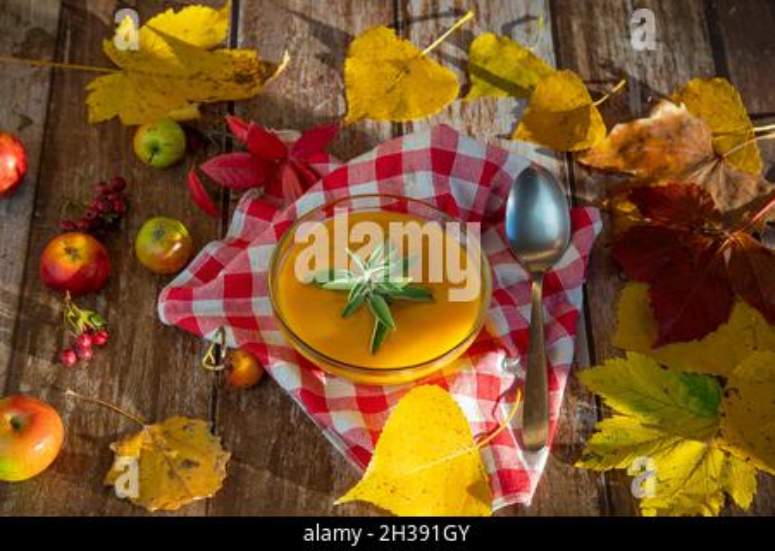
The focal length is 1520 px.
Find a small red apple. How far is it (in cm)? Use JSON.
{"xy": [74, 264], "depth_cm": 103.8}
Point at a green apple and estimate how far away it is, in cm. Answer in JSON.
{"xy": [161, 143], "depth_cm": 109.6}
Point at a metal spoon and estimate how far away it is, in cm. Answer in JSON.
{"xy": [538, 259], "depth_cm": 104.6}
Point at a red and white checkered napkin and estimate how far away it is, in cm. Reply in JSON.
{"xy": [483, 364], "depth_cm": 103.1}
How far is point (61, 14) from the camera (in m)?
1.182
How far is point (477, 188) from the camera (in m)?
1.085
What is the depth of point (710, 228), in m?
1.067
